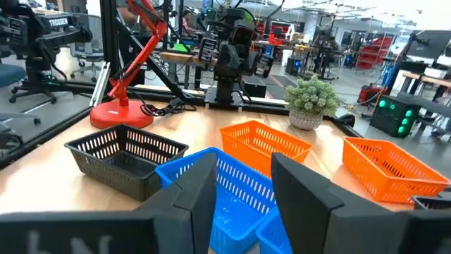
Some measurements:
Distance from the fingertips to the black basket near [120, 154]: 0.396 metres.
